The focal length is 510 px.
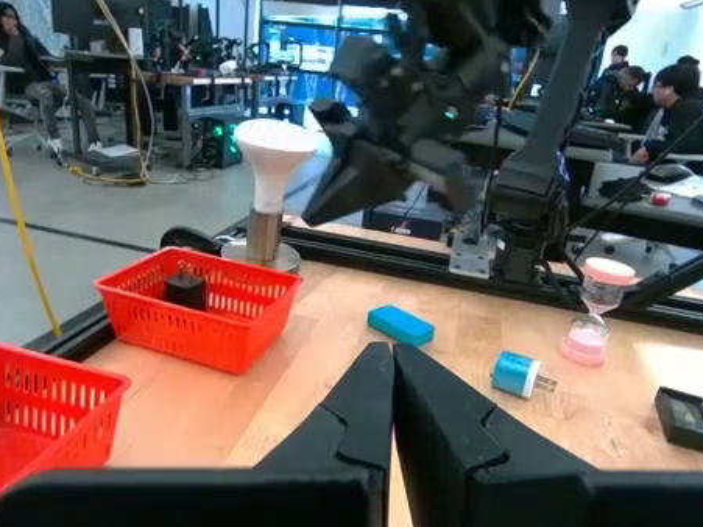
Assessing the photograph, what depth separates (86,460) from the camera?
0.920 ft

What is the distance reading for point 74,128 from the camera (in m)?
3.817

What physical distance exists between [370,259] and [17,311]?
1.974m

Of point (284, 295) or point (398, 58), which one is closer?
point (398, 58)

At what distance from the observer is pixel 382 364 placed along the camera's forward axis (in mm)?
93

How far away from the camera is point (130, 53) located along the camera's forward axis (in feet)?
11.425

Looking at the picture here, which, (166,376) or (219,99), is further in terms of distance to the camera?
(219,99)

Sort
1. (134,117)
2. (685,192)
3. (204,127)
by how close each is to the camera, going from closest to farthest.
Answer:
(685,192), (134,117), (204,127)

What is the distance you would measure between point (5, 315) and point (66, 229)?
40.87 inches

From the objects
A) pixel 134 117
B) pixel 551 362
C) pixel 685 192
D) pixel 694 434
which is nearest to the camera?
pixel 694 434

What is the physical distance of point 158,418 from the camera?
0.355 meters

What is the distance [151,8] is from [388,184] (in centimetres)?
397.5

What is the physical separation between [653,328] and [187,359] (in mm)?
522

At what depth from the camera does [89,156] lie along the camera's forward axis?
384.7cm

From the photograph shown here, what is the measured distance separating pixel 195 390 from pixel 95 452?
0.104 metres

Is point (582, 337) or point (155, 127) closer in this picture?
point (582, 337)

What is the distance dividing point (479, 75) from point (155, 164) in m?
4.488

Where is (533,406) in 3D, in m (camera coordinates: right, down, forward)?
(0.152, 0.119, 0.423)

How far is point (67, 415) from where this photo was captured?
31.3 cm

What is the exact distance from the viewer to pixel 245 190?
4.077m

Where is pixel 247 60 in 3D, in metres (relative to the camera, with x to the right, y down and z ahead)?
(-0.866, -1.682, 4.179)

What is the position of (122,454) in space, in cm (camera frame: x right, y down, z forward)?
(-14.8, 12.3, 32.0)

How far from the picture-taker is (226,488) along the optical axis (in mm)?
35
